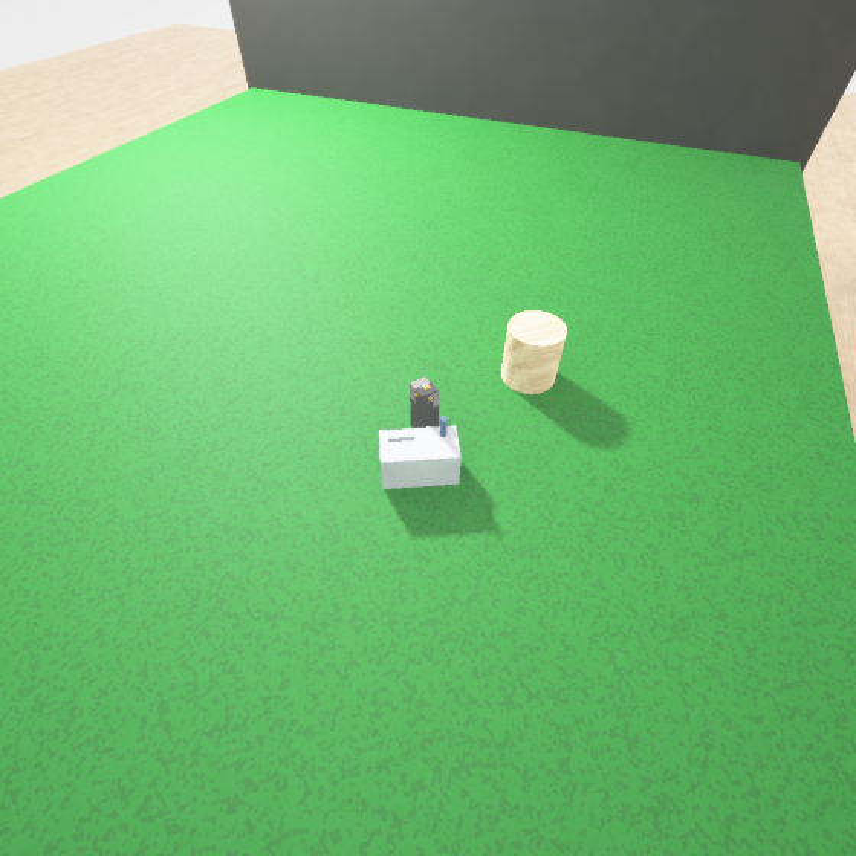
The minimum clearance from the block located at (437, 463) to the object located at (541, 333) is 103 mm.
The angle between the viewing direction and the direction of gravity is 42 deg.
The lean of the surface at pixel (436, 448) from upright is 90 deg.
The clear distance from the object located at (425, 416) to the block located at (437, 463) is 11 mm.
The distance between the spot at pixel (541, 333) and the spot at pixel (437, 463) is 165 mm.
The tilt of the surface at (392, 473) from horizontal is 90 deg.
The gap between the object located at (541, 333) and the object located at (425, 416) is 98 mm.
